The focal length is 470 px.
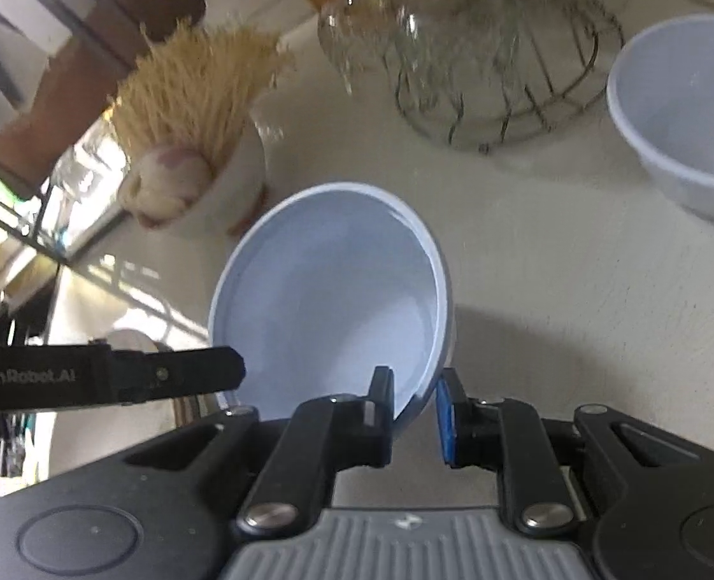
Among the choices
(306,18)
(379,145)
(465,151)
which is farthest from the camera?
(306,18)

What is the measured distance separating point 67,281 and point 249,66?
425mm

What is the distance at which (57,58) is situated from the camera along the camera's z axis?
34.7 cm

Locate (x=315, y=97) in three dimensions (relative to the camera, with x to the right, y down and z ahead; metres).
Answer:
(-0.040, -0.170, 0.393)

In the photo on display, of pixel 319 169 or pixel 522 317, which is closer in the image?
pixel 522 317

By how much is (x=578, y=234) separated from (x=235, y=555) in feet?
0.722

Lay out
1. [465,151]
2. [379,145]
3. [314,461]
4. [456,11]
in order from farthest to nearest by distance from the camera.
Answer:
[379,145]
[465,151]
[456,11]
[314,461]

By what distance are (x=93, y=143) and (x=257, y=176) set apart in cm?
29.7

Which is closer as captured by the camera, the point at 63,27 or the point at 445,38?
the point at 445,38

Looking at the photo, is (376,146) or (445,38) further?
(376,146)

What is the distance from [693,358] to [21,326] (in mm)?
922

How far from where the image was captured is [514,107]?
10.28 inches

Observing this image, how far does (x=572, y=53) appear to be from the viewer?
10.23 inches

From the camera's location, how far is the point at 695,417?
0.156 meters

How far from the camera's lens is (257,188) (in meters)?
0.336

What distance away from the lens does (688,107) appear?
202 mm

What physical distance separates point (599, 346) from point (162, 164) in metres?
0.275

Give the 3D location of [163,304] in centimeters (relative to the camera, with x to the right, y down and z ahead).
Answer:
(-16.9, 1.4, 38.6)

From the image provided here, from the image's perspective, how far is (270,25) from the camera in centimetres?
47.9

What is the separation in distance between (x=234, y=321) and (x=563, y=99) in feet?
0.740

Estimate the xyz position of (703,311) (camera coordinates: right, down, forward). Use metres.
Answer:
(0.155, 0.012, 0.170)

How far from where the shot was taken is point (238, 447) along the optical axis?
0.252 feet

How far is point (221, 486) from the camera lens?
0.067 m
